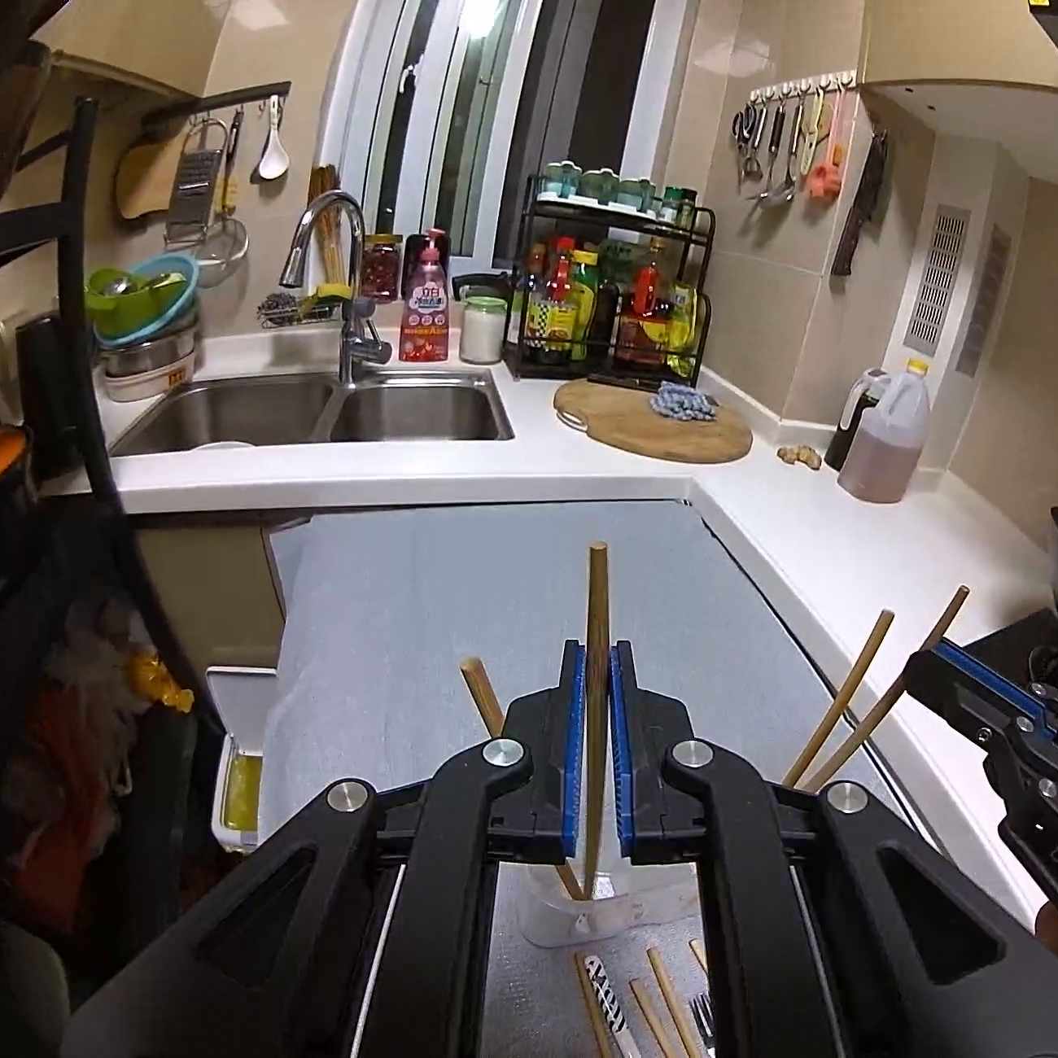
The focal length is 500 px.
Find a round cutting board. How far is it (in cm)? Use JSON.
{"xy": [618, 417], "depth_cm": 79.2}
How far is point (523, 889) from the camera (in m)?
0.26
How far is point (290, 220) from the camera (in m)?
0.75
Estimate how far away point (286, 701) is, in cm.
33.9
